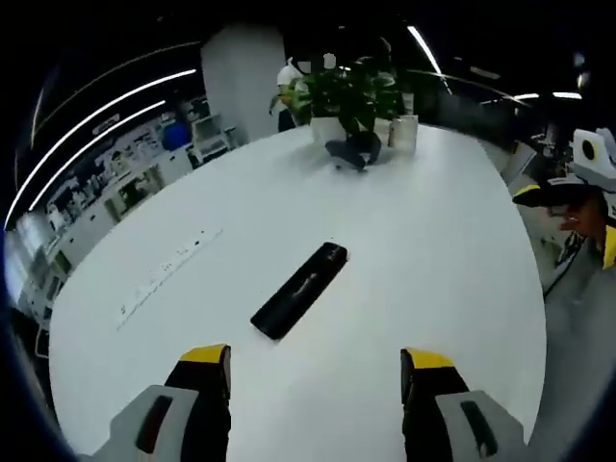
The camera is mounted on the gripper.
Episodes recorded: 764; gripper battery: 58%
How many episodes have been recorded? 764 episodes
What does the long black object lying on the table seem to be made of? It seems to be made of smooth, shiny plastic.
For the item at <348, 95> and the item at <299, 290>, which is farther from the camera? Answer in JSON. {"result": "item at <348, 95>"}
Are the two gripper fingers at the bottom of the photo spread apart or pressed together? They are spread apart.
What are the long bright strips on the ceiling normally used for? Lighting the room
